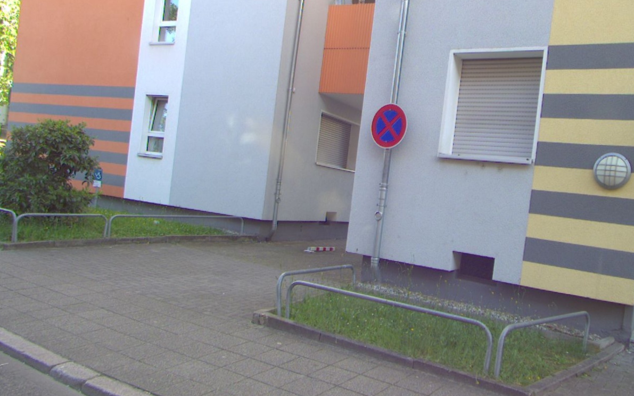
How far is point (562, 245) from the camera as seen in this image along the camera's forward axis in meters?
5.73

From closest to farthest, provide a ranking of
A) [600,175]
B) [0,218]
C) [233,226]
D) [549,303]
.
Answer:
[600,175], [549,303], [0,218], [233,226]

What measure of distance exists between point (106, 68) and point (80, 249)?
24.7ft

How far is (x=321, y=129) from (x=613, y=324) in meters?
9.85

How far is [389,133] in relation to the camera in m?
7.07

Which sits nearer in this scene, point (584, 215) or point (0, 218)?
point (584, 215)

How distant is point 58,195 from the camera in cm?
990

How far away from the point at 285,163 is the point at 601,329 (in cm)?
840

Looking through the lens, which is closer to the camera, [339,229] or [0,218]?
[0,218]

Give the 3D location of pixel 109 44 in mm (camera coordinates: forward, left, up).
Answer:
(15268, 5498, 3981)

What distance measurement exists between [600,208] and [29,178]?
9.15 meters

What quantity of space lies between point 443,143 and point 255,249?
18.2 ft

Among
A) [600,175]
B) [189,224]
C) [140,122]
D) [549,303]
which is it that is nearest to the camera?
[600,175]

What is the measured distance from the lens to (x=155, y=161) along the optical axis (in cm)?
1408

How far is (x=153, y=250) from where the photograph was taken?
31.9 feet

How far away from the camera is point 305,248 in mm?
12320

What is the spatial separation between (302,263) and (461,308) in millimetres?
3998

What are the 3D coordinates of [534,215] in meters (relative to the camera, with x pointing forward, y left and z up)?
(5.96, -2.58, -0.20)

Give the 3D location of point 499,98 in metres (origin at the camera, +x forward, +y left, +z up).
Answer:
(6.65, -2.38, 1.25)

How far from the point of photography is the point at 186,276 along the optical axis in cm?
768

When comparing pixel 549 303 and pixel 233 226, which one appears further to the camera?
pixel 233 226

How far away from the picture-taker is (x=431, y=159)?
6865 millimetres

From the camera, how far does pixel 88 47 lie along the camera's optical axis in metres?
15.7
